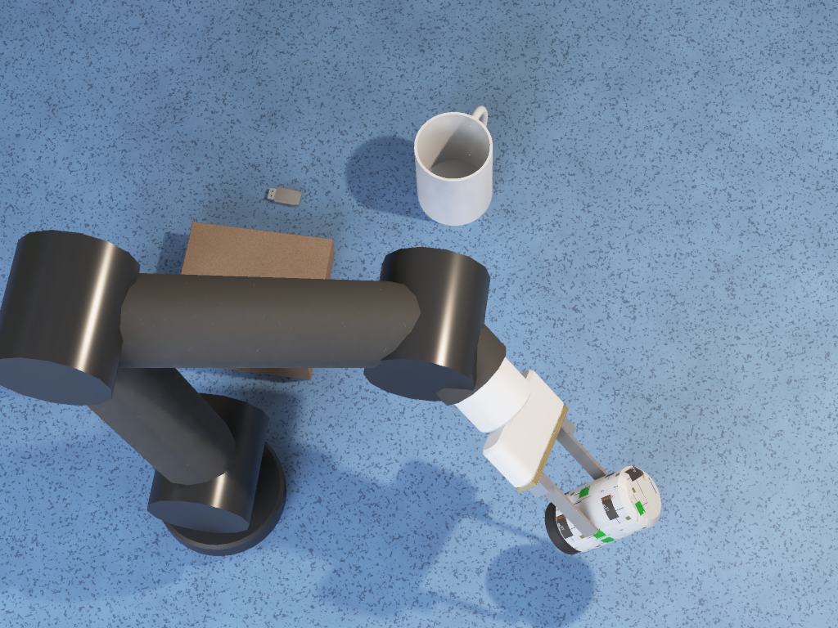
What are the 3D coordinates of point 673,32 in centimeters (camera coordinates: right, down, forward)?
(31.1, -34.5, 213.0)

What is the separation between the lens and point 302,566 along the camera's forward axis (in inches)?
74.09

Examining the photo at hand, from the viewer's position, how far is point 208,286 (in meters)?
1.53

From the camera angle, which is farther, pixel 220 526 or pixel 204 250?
pixel 204 250

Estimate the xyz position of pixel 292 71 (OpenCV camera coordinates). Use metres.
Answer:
(-0.154, -0.296, 2.126)

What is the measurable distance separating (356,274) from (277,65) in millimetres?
300

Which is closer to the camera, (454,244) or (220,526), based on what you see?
(220,526)

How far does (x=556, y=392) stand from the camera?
1.95 m

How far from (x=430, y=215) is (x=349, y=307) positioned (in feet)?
1.50

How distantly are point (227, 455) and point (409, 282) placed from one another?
272 mm

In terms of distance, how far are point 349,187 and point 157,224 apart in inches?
9.08

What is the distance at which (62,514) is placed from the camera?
191.4 centimetres

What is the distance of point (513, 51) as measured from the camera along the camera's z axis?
2127 mm

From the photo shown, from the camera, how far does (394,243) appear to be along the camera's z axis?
2.03 metres

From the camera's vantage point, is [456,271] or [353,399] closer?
[456,271]

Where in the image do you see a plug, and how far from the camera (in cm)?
(285,196), 205.0 cm

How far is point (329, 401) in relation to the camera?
1.96 metres

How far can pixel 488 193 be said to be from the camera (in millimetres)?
2016

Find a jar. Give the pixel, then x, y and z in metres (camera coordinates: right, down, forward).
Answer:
(608, 509), at (0.188, 0.194, 1.724)
